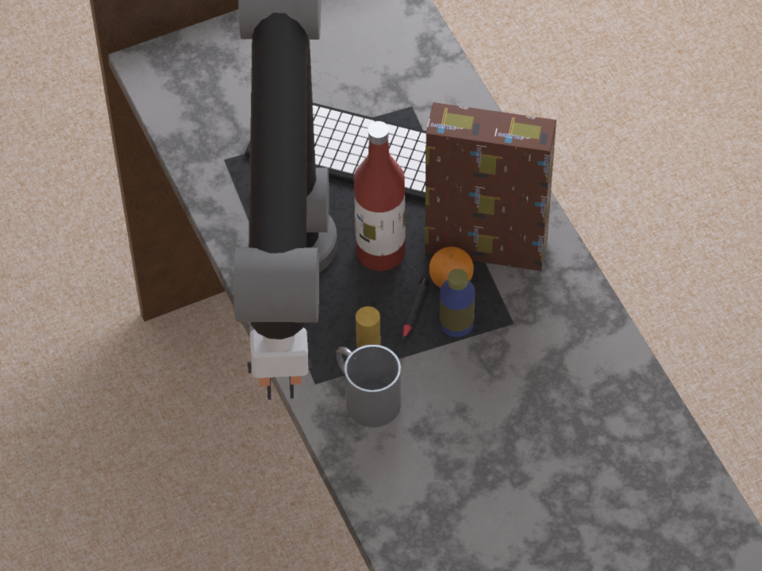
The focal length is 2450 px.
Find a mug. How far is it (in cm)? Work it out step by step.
Pixel: (371, 384)
Endpoints: (367, 345), (372, 426)
Size in pixels = sqrt((372 - 367)^2 + (426 - 345)^2) = 81 px
True size ≈ 12.2 cm
Distance = focal length * true size / size in pixels = 2450 * 12.2 / 81 = 369.0 cm
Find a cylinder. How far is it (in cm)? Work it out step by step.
Pixel: (367, 327)
Endpoints: (367, 306), (367, 344)
Size in pixels = 344 - 306 = 38 px
True size ≈ 5.8 cm
Distance = focal length * true size / size in pixels = 2450 * 5.8 / 38 = 373.9 cm
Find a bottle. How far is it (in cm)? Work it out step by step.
Pixel: (456, 304)
Endpoints: (440, 302), (474, 302)
Size in pixels = 474 - 440 = 34 px
True size ≈ 5.1 cm
Distance = focal length * true size / size in pixels = 2450 * 5.1 / 34 = 367.5 cm
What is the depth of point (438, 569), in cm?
348.4
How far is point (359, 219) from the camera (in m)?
3.697
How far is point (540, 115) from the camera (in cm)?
495.3
